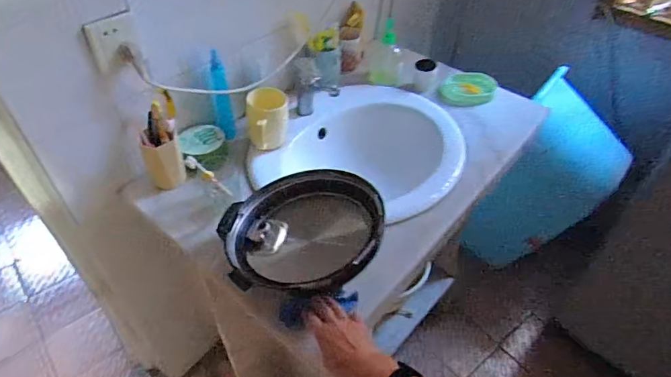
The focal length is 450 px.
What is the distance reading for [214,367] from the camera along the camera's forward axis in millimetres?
1391

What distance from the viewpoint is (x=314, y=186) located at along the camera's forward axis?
79.7 cm

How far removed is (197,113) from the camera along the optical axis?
0.97 metres

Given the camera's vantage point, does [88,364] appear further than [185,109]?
Yes

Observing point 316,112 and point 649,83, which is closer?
point 316,112

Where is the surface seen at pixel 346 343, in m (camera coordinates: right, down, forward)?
(0.015, 0.202, 0.580)

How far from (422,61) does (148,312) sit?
1.16m

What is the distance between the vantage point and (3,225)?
1.80m

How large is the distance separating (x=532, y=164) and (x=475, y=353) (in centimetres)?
68.1

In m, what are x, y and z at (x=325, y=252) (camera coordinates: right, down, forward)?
(-0.017, 0.107, 0.747)

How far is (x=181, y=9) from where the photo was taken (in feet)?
2.92

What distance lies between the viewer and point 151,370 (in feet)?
4.60

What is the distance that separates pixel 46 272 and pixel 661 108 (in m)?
2.14

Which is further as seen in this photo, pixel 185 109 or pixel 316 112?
pixel 316 112

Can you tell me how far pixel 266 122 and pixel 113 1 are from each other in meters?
0.33

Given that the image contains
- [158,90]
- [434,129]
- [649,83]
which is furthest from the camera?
[649,83]

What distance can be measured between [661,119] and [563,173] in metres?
0.30

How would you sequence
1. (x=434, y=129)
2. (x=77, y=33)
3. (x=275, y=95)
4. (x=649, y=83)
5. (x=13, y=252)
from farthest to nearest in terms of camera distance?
(x=13, y=252), (x=649, y=83), (x=434, y=129), (x=275, y=95), (x=77, y=33)

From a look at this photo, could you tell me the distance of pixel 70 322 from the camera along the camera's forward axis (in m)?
1.52

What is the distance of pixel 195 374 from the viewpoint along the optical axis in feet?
4.56

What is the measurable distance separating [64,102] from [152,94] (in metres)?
0.14

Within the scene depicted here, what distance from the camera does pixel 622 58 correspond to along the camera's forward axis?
1.48 meters

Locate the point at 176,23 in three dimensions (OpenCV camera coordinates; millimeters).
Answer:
(-317, -332, 894)
